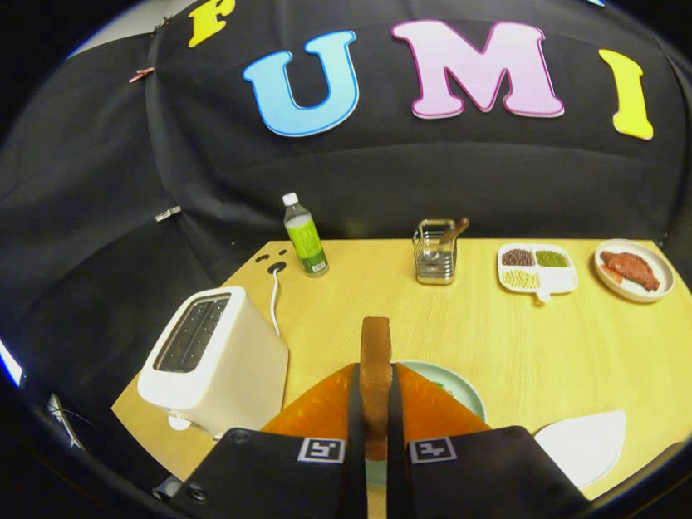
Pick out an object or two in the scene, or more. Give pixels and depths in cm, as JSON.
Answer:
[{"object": "light wooden table", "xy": [547, 341], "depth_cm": 29.5}, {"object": "white cap", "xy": [291, 200], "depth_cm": 54.5}]

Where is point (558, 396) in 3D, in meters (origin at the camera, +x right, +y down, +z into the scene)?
(0.254, 0.198, 0.215)

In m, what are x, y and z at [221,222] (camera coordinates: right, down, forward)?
(-0.455, -0.153, 0.909)

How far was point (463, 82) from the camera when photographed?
1.323 feet

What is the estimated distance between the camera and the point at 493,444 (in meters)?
0.055

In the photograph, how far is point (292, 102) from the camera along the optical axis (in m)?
0.565

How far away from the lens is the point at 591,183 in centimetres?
41.0

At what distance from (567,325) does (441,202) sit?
0.423m

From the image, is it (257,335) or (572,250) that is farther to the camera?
(572,250)

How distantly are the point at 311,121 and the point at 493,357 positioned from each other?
0.675m

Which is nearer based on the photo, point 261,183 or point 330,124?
point 330,124

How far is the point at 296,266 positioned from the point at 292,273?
0.032m

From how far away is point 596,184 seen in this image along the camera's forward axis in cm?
40.5

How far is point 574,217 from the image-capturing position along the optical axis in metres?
0.478

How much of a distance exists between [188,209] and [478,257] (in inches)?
38.30

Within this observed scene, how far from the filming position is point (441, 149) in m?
0.523

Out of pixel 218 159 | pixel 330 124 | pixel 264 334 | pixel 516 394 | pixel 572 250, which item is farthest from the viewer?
pixel 218 159

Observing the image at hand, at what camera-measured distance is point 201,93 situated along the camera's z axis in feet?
2.013
